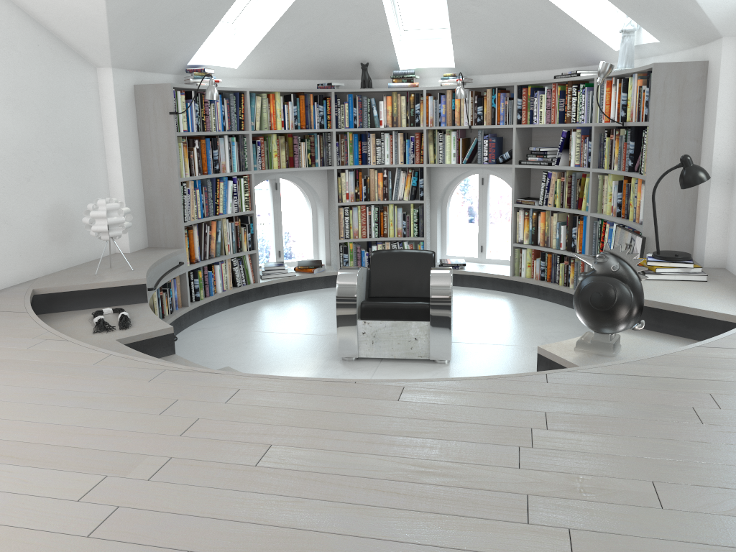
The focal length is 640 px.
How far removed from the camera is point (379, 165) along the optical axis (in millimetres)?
6634

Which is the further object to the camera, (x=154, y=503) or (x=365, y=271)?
(x=365, y=271)

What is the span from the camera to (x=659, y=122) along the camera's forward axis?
441 cm

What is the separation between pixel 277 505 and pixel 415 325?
2.89m

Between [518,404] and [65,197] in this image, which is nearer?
[518,404]

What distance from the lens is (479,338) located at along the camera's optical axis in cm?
506

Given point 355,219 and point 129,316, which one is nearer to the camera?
point 129,316

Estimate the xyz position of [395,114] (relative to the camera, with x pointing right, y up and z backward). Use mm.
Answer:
(284, 1462, -6548)

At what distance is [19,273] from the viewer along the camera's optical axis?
426 cm

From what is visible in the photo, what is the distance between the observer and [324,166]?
21.7ft

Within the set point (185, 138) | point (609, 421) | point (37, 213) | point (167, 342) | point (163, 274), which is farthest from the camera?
point (185, 138)

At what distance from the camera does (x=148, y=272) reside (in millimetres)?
4615

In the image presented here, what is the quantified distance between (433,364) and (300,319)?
158 cm

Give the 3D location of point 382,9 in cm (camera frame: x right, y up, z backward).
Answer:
(14, 227, -584)

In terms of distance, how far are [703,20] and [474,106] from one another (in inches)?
103

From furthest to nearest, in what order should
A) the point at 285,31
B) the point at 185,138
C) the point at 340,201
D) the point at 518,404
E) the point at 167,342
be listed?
1. the point at 340,201
2. the point at 285,31
3. the point at 185,138
4. the point at 167,342
5. the point at 518,404

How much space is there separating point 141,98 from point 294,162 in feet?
5.57

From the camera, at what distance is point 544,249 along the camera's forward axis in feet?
19.8

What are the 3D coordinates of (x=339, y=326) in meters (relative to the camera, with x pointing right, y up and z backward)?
(-0.20, -0.50, -4.58)

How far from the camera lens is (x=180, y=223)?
540 cm

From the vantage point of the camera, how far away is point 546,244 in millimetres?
6036

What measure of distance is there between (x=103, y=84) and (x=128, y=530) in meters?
4.25

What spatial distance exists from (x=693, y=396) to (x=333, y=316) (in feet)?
12.4
